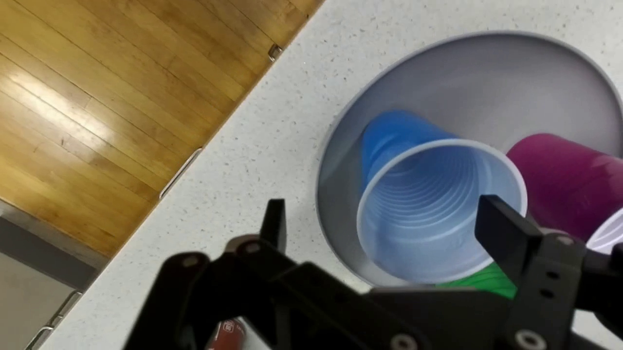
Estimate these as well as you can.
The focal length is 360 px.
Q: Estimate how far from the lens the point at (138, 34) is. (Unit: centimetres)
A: approx. 106 cm
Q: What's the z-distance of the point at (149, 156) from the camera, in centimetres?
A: approx. 125 cm
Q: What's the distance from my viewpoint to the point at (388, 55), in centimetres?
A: approx. 27 cm
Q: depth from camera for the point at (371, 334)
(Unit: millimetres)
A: approx. 72 mm
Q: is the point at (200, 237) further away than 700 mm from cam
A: no
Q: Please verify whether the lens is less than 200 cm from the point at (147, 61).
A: yes
